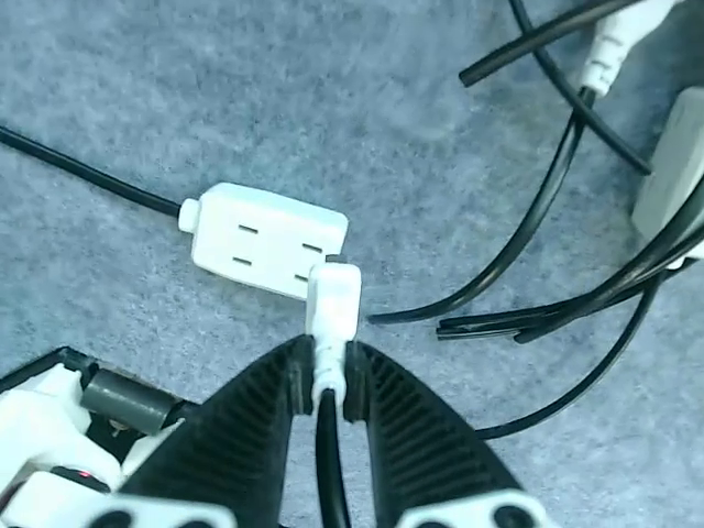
Of the white outlet block near x=264, y=240 and the white two-prong plug near x=333, y=299, nearest the camera position is the white two-prong plug.
Measured point to point, the white two-prong plug near x=333, y=299 and the spot at pixel x=364, y=371 are 1 in apart.
The spot at pixel x=462, y=156 sits 7 in from the camera.
From the camera's viewpoint, the farther of the spot at pixel x=364, y=371 and the spot at pixel x=615, y=471 is the spot at pixel x=615, y=471.
Between the spot at pixel x=287, y=237 and the spot at pixel x=88, y=488, the nearer to the camera turns out to be the spot at pixel x=287, y=237.
